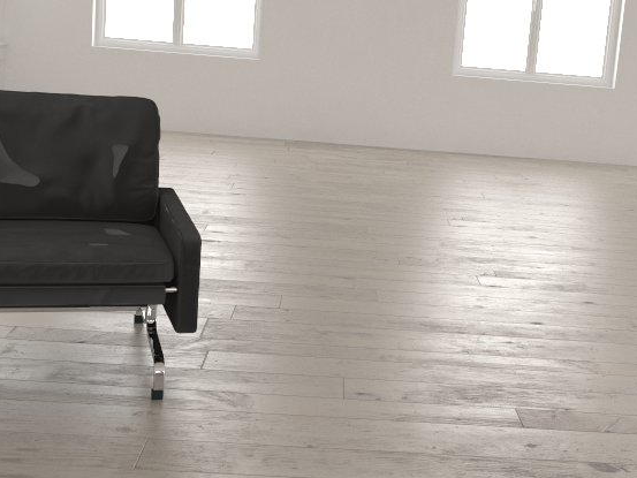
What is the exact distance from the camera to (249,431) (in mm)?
3378

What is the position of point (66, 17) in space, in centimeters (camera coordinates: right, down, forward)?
(-261, -230, 1074)

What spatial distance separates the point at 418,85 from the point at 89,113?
7086 millimetres

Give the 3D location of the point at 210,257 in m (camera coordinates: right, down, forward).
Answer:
(-0.59, 0.10, 5.63)

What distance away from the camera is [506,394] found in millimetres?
3832

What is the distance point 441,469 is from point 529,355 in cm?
127

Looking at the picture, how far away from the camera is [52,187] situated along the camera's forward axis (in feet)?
13.2

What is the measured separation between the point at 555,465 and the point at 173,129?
8.28m

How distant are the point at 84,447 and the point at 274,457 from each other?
1.89ft

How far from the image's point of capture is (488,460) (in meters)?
3.25

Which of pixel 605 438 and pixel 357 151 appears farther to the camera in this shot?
pixel 357 151

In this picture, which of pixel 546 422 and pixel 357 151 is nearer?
pixel 546 422

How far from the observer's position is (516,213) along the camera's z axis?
756 cm

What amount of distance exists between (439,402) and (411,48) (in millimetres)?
7497

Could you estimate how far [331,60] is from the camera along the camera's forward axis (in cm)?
1077

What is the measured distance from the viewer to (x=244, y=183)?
8.03 metres

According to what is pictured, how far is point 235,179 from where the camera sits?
8210 mm

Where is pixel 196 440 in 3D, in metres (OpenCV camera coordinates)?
(-0.38, 0.63, 3.29)

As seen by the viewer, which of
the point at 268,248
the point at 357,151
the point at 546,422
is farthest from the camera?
the point at 357,151

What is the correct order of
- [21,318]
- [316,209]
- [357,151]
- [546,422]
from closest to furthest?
1. [546,422]
2. [21,318]
3. [316,209]
4. [357,151]

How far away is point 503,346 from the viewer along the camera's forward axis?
441cm

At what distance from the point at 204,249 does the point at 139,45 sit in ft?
18.6
